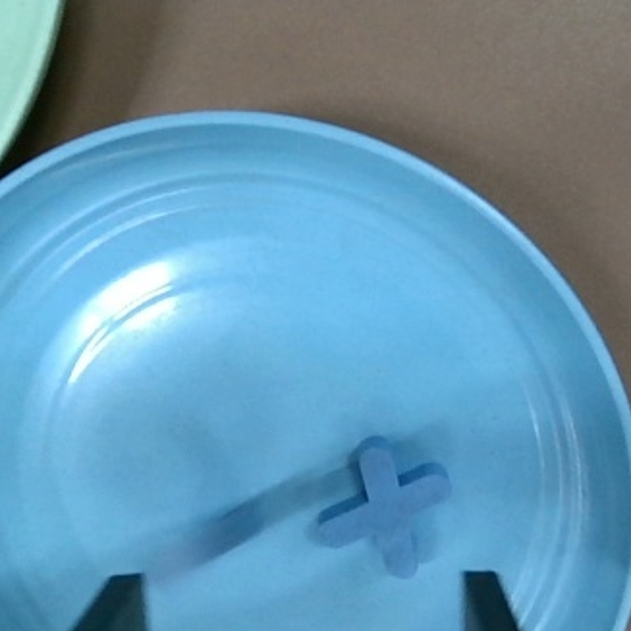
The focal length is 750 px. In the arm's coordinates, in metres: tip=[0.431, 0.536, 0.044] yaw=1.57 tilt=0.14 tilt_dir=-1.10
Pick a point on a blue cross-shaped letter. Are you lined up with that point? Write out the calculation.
Blue cross-shaped letter: at (377, 516)
Going straight down, the gripper lands at: (325, 534)
Error right in the picture ≈ 0.013 m
Error up in the picture ≈ 0.006 m
Picture right, in the arm's axes = (cos(yaw), sin(yaw)) = (cos(1.57), sin(1.57)) = (0.001, 1.000)
Picture up, in the arm's axes = (-sin(yaw), cos(yaw)) = (-1.000, 0.001)
Move = error right × picture right + error up × picture up = 0.013 × (0.001, 1.000) + 0.006 × (-1.000, 0.001) = (-0.006, 0.013) m
Goal = tip + move = (0.431, 0.536) + (-0.006, 0.013) = (0.425, 0.549) m
Distance to move = √((-0.006)² + 0.013²) = 0.014 m
Lined up (within 0.02 m)? 0.014 < 0.02, so yes
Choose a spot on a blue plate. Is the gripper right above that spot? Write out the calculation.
Blue plate: at (166, 325)
Going straight down, the gripper lands at: (325, 534)
Error right in the picture ≈ -0.043 m
Error up in the picture ≈ 0.054 m
Picture right, in the arm's axes = (cos(yaw), sin(yaw)) = (cos(1.57), sin(1.57)) = (0.001, 1.000)
Picture up, in the arm's axes = (-sin(yaw), cos(yaw)) = (-1.000, 0.001)
Move = error right × picture right + error up × picture up = -0.043 × (0.001, 1.000) + 0.054 × (-1.000, 0.001) = (-0.054, -0.043) m
Goal = tip + move = (0.431, 0.536) + (-0.054, -0.043) = (0.377, 0.493) m
Distance to move = √((-0.054)² + (-0.043)²) = 0.069 m
Lined up (within 0.02 m)? 0.069 ≥ 0.02, so no
